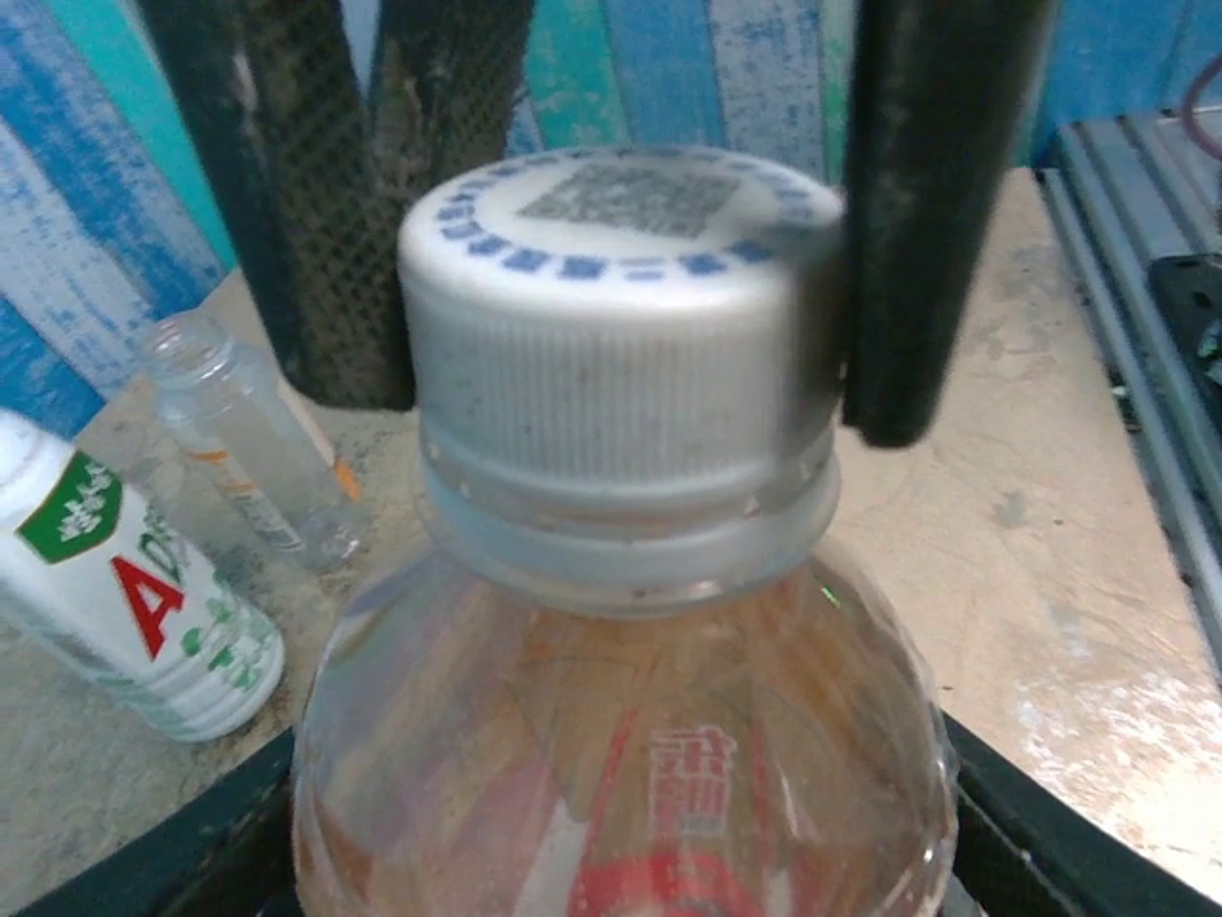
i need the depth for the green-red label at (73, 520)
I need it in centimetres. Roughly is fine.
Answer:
Close to 27 cm.
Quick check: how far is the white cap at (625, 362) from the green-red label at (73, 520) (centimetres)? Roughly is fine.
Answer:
approx 30 cm
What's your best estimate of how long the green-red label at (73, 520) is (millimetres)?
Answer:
It measures roughly 39 mm.
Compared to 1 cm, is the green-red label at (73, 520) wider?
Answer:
yep
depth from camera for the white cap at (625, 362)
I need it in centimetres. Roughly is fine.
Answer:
Somewhere near 4 cm.
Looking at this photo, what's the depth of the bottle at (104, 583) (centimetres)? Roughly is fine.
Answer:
Around 28 cm.
